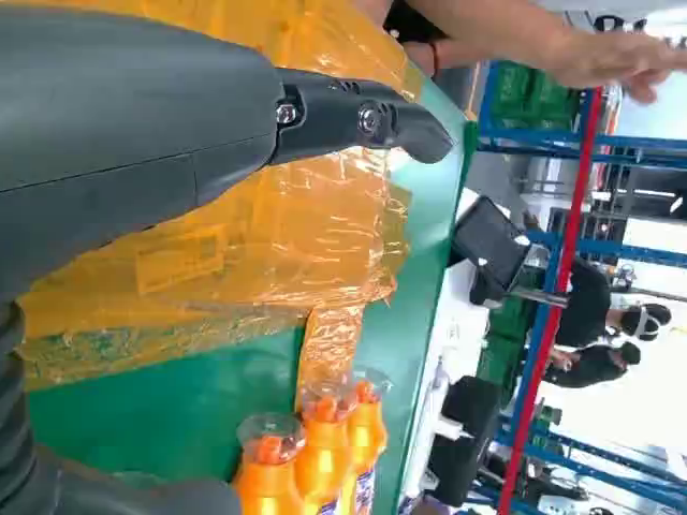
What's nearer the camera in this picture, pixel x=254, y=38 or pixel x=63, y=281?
pixel x=63, y=281
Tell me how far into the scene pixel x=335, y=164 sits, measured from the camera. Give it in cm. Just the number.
49.4
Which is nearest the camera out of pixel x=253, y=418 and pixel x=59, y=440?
pixel x=59, y=440
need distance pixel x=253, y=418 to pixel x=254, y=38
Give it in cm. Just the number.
34.3
